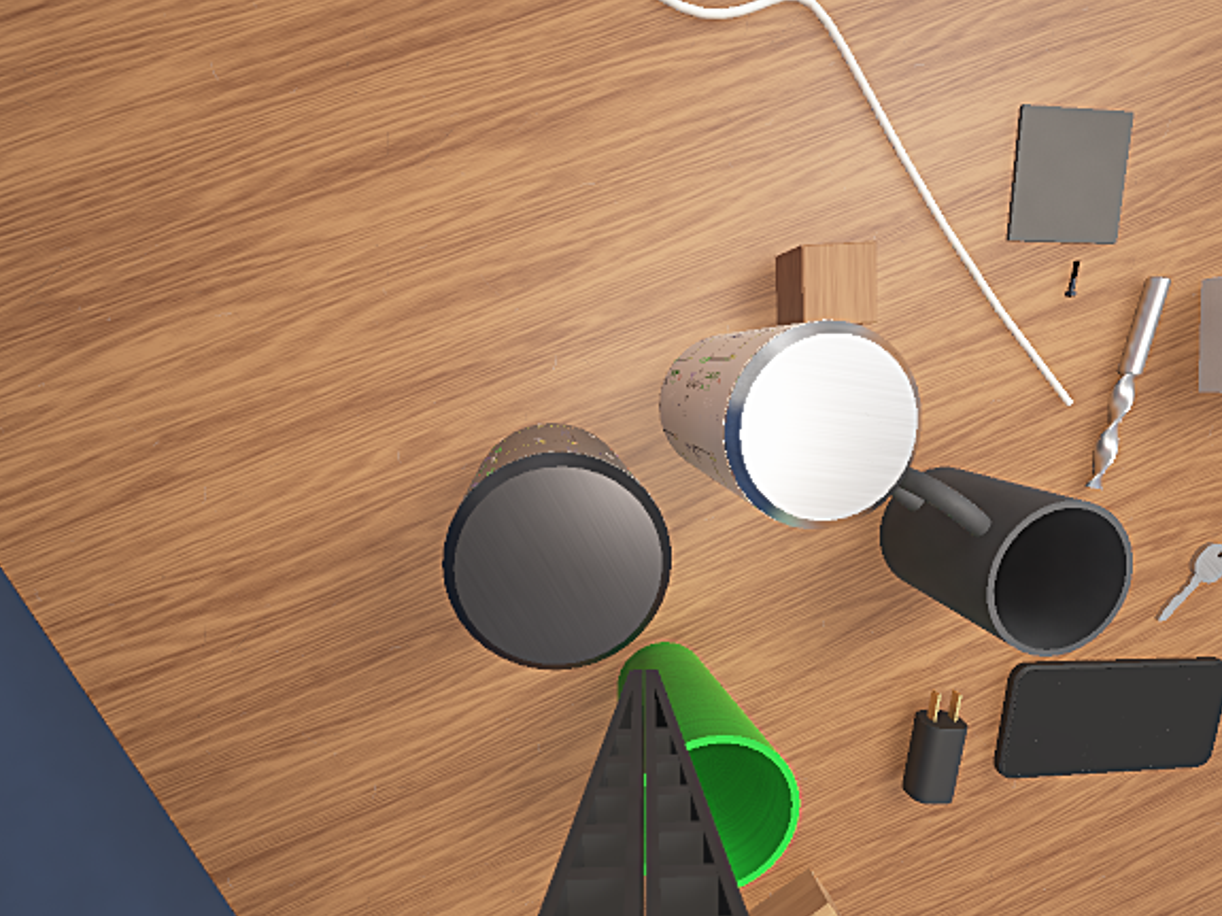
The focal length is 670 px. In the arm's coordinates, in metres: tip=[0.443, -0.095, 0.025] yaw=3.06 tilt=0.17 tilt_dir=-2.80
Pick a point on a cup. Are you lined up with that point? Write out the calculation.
Cup: at (725, 772)
Where the gripper would land: (622, 627)
Gap right in the picture ≈ 0.052 m
Gap up in the picture ≈ -0.096 m
Picture right, in the arm's axes = (cos(yaw), sin(yaw)) = (cos(3.06), sin(3.06)) = (-0.997, 0.082)
Picture up, in the arm's axes = (-sin(yaw), cos(yaw)) = (-0.082, -0.997)
Move = gap right × picture right + gap up × picture up = 0.052 × (-0.997, 0.082) + (-0.096) × (-0.082, -0.997) = (-0.044, 0.100) m
Goal = tip + move = (0.443, -0.095) + (-0.044, 0.100) = (0.399, 0.005) m
Length of the move = √((-0.044)² + 0.100²) = 0.109 m
Lined up (within 0.02 m)? 0.109 ≥ 0.02, so no
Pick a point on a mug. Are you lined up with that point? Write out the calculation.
Mug: at (1038, 572)
Where the gripper would land: (622, 627)
Gap right in the picture ≈ 0.212 m
Gap up in the picture ≈ -0.017 m, ignoring height (the point only appears above the landing spot because of the viewpoint)
Picture right, in the arm's axes = (cos(yaw), sin(yaw)) = (cos(3.06), sin(3.06)) = (-0.997, 0.082)
Picture up, in the arm's axes = (-sin(yaw), cos(yaw)) = (-0.082, -0.997)
Move = gap right × picture right + gap up × picture up = 0.212 × (-0.997, 0.082) + (-0.017) × (-0.082, -0.997) = (-0.210, 0.034) m
Goal = tip + move = (0.443, -0.095) + (-0.210, 0.034) = (0.233, -0.061) m
Length of the move = √((-0.210)² + 0.034²) = 0.213 m
Lined up (within 0.02 m)? 0.213 ≥ 0.02, so no
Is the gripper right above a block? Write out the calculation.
Block: at (827, 283)
Where the gripper would land: (622, 627)
Gap right in the picture ≈ 0.101 m
Gap up in the picture ≈ 0.118 m
Picture right, in the arm's axes = (cos(yaw), sin(yaw)) = (cos(3.06), sin(3.06)) = (-0.997, 0.082)
Picture up, in the arm's axes = (-sin(yaw), cos(yaw)) = (-0.082, -0.997)
Move = gap right × picture right + gap up × picture up = 0.101 × (-0.997, 0.082) + 0.118 × (-0.082, -0.997) = (-0.110, -0.109) m
Goal = tip + move = (0.443, -0.095) + (-0.110, -0.109) = (0.333, -0.204) m
Length of the move = √((-0.110)² + (-0.109)²) = 0.155 m
Lined up (within 0.02 m)? 0.155 ≥ 0.02, so no
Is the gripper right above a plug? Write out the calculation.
Plug: at (936, 753)
Where the gripper would land: (622, 627)
Gap right in the picture ≈ 0.180 m
Gap up in the picture ≈ -0.124 m
Picture right, in the arm's axes = (cos(yaw), sin(yaw)) = (cos(3.06), sin(3.06)) = (-0.997, 0.082)
Picture up, in the arm's axes = (-sin(yaw), cos(yaw)) = (-0.082, -0.997)
Move = gap right × picture right + gap up × picture up = 0.180 × (-0.997, 0.082) + (-0.124) × (-0.082, -0.997) = (-0.169, 0.138) m
Goal = tip + move = (0.443, -0.095) + (-0.169, 0.138) = (0.274, 0.043) m
Length of the move = √((-0.169)² + 0.138²) = 0.218 m
Lined up (within 0.02 m)? 0.218 ≥ 0.02, so no
